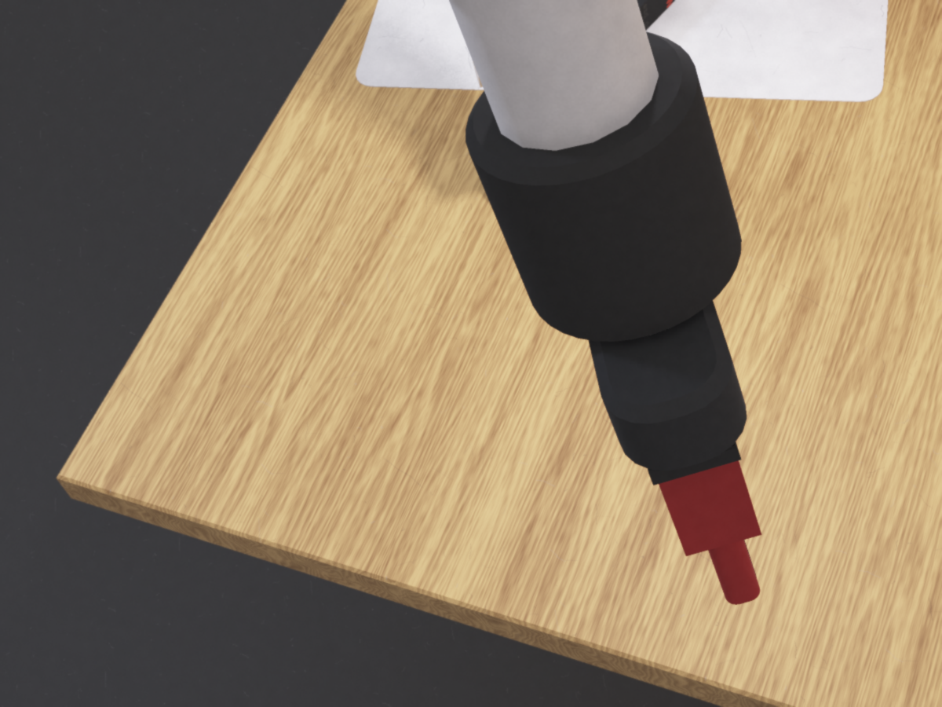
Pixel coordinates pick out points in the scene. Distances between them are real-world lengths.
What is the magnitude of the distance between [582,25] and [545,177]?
3.7cm

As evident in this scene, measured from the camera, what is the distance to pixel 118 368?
1935 mm

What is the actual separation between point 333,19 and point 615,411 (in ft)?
6.383

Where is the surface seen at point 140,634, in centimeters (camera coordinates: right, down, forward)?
(-37.2, 31.5, 171.6)

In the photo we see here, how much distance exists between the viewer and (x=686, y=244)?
370mm

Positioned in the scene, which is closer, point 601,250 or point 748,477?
point 601,250

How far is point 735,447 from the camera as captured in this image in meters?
0.388

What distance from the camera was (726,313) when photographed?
92.8cm

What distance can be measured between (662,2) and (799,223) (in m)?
0.212

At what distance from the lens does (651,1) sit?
1.058m

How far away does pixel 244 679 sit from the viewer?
166.5cm

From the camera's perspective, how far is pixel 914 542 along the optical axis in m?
0.825

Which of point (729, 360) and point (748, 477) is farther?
point (748, 477)

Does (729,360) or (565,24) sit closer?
(565,24)

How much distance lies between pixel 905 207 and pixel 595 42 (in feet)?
2.172

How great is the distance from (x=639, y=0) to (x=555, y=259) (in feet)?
2.373

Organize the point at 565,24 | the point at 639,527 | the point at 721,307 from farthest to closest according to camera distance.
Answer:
the point at 721,307
the point at 639,527
the point at 565,24

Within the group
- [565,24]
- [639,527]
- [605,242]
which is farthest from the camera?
[639,527]

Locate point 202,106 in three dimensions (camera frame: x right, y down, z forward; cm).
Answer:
(-38.3, -35.3, 218.1)

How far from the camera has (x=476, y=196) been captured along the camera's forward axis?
1.011 meters

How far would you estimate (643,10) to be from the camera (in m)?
1.055

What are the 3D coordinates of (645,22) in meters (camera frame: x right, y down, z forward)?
(0.122, -0.231, 1.066)

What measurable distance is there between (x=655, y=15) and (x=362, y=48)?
0.212 meters
